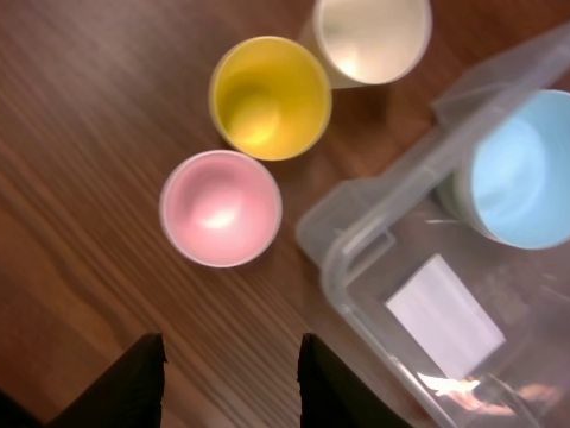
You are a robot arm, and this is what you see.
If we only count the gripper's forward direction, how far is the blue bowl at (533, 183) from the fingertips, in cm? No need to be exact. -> 24cm.
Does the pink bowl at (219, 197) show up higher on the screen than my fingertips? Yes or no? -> Yes.
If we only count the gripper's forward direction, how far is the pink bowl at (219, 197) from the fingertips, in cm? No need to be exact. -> 23cm.
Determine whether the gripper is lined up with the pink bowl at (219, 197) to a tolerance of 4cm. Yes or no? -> No.
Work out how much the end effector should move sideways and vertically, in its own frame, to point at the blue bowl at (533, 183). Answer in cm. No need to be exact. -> 26cm right / 5cm down.
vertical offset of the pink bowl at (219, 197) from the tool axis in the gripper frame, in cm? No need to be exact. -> 6cm down.
